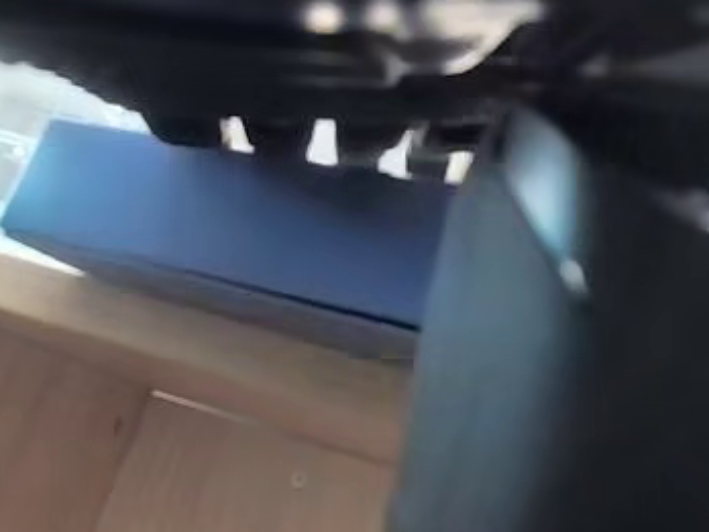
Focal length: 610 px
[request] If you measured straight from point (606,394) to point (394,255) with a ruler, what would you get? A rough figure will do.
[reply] 6 cm
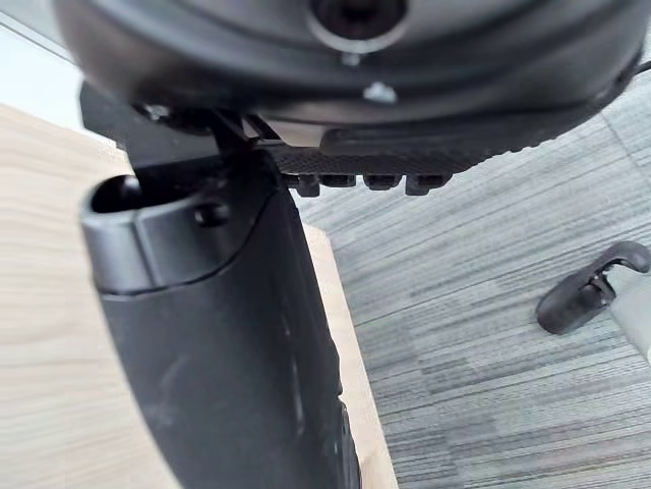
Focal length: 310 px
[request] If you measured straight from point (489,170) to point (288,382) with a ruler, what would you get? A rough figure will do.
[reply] 68 cm
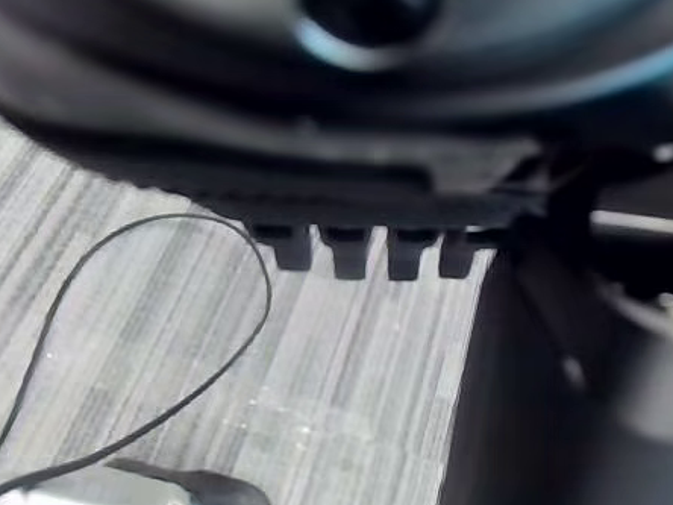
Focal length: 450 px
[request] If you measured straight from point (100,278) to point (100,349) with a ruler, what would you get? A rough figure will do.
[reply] 9 cm
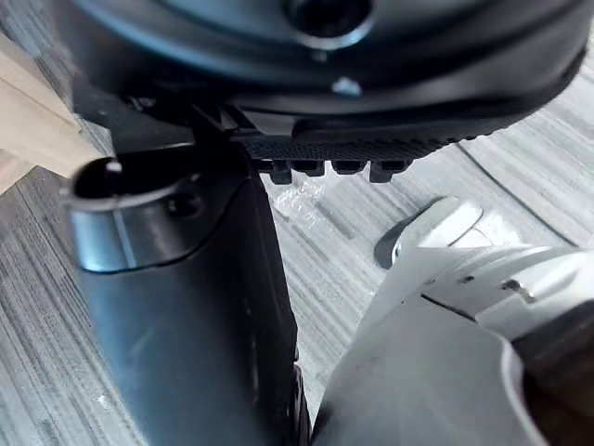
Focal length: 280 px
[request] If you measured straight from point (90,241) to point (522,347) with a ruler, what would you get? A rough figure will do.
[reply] 9 cm
